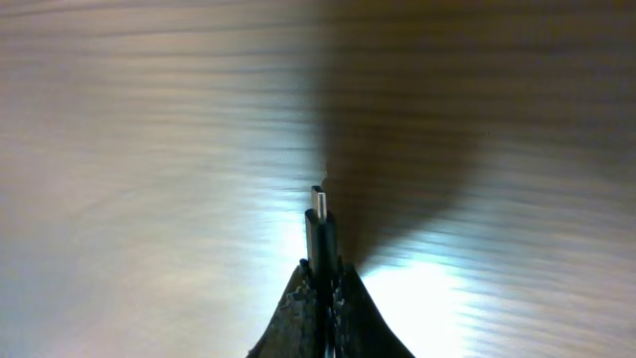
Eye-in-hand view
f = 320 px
the point at (211, 260) camera range:
4.5 inches
larger camera distance the point at (171, 328) or the point at (386, 60):
the point at (171, 328)
the point at (182, 120) range from camera:
3.6 inches
camera depth of the point at (57, 175):
4.5 inches
